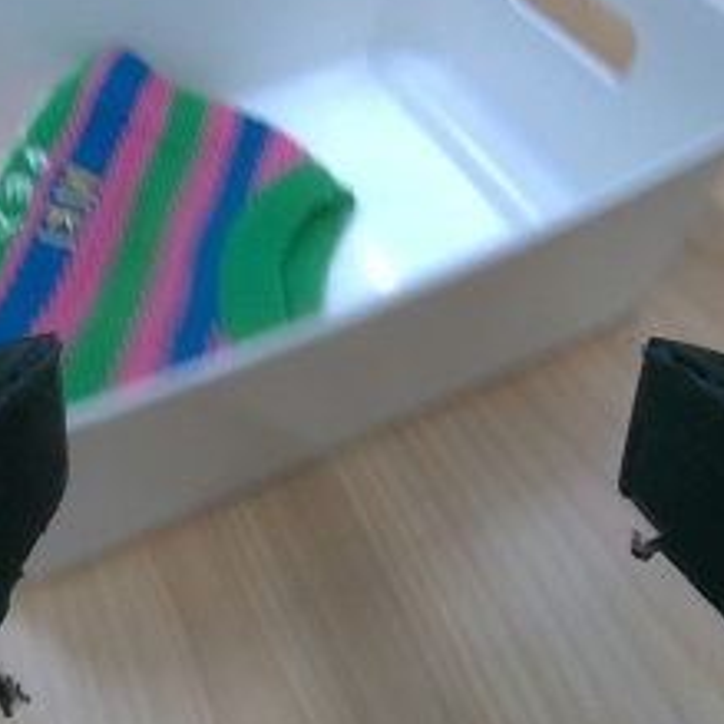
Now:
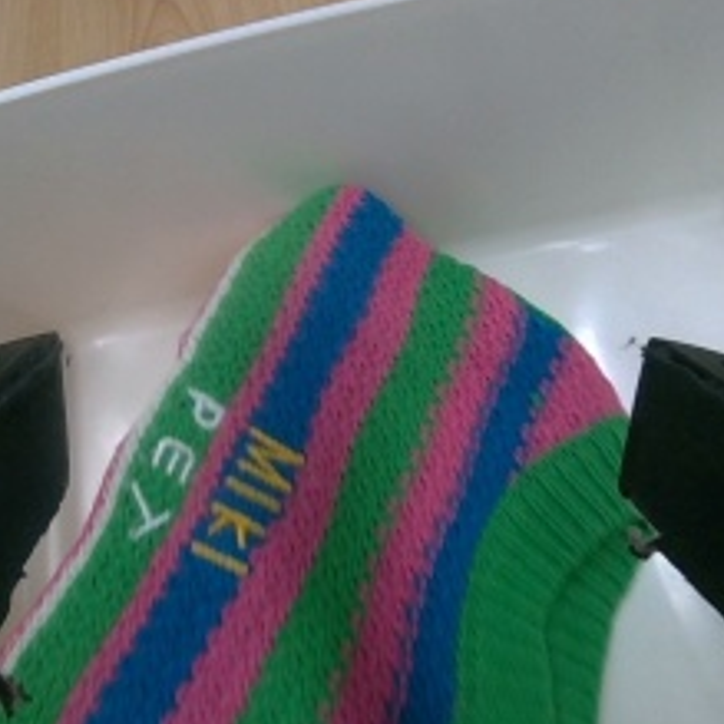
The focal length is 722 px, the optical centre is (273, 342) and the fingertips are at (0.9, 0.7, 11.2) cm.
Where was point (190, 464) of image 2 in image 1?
[30, 189]
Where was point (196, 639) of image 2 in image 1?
[48, 283]
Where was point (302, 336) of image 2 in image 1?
[94, 122]
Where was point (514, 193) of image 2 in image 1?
[227, 57]
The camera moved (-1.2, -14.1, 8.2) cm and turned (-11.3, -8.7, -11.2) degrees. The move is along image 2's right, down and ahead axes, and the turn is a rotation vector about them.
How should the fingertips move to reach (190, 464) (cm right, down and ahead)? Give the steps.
Match in image 1: (30, 189)
Lens distortion: small
Corrected for the turn = (30, 189) rotated by (11.3, 8.7, 11.2) degrees = (183, 5)
Parallax in y = 5 - 464 = -459 px
Pixels from centre = 5 - 342 = -337 px
Depth = (focal length × move down - pixels from centre × move ahead) / parallax = (722 × (-14.1) - (-337) × 8.2) / (-459) = (-10180.2 - (-2763.4)) / (-459) = -7416.8 / (-459) = 16.2 cm
Right of the camera = (x - centre x) × depth / focal length = (190 - 273) × 16.2 / 722 = -1.9 cm
Down from the camera = (y - centre y) × depth / focal length = (464 - 342) × 16.2 / 722 = 2.7 cm
Offset = (right, down, depth) - fingertips = (-1.9, 2.7, 16.2) - (0.9, 0.7, 11.2) = (-2.8, 2.0, 5.0) cm
Between the fingers? no
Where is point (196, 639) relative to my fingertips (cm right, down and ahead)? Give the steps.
Match in image 1: (48, 283)
Lens distortion: small
Corrected for the turn = (48, 283) rotated by (11.3, 8.7, 11.2) degrees = (186, 108)
Parallax in y = 108 - 639 = -531 px
Pixels from centre = 108 - 342 = -234 px
Depth = (focal length × move down - pixels from centre × move ahead) / parallax = (722 × (-14.1) - (-234) × 8.2) / (-531) = (-10180.2 - (-1918.8)) / (-531) = -8261.4 / (-531) = 15.6 cm
Right of the camera = (x - centre x) × depth / focal length = (196 - 273) × 15.6 / 722 = -1.7 cm
Down from the camera = (y - centre y) × depth / focal length = (639 - 342) × 15.6 / 722 = 6.4 cm
Offset = (right, down, depth) - fingertips = (-1.7, 6.4, 15.6) - (0.9, 0.7, 11.2) = (-2.6, 5.7, 4.4) cm
Between the fingers? no
